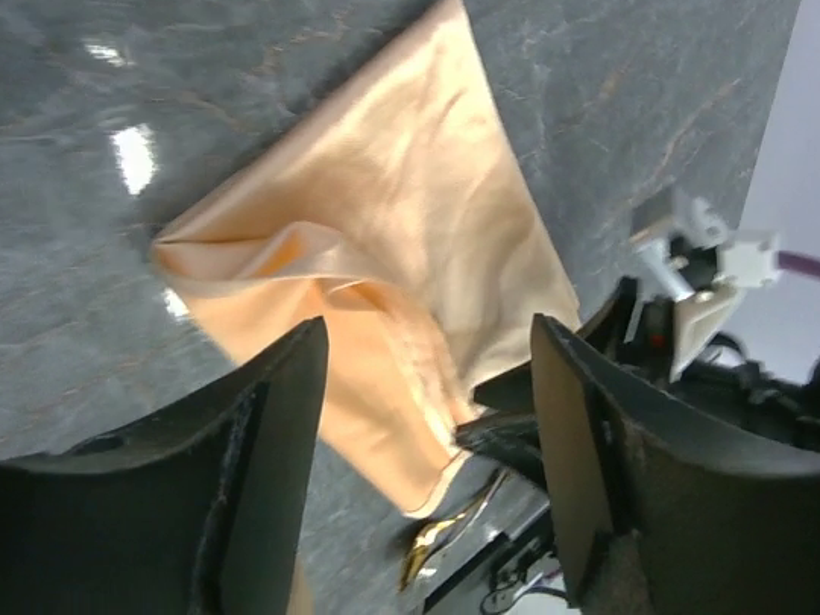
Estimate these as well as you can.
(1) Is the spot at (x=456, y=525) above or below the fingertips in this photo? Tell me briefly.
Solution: In the photo, the spot at (x=456, y=525) is below the fingertips.
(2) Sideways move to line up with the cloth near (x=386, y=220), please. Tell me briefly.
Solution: It's 2.0 cm to the left.
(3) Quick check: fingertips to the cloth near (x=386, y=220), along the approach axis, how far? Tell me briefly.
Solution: About 10.2 cm along the axis.
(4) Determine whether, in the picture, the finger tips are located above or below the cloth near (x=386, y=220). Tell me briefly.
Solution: The finger tips appear below the cloth near (x=386, y=220) in the picture.
